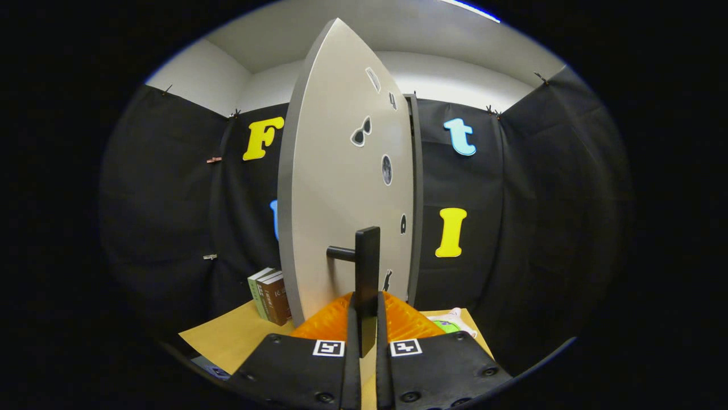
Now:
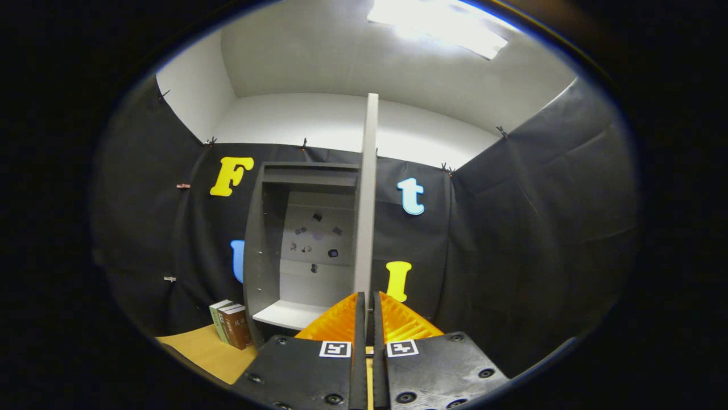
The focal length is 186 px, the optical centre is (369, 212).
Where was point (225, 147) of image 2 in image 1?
[251, 114]
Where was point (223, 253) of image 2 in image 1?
[263, 216]
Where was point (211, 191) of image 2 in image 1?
[244, 157]
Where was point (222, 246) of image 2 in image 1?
[262, 210]
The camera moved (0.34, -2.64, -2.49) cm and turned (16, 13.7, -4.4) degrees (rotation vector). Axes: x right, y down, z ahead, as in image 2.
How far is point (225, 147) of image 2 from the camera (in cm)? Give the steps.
Match in image 1: (251, 114)
Lens distortion: too large to triangulate
Depth: about 75.8 cm
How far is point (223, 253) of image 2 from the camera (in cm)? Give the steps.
Match in image 1: (263, 216)
Lens distortion: too large to triangulate
Depth: about 62.3 cm
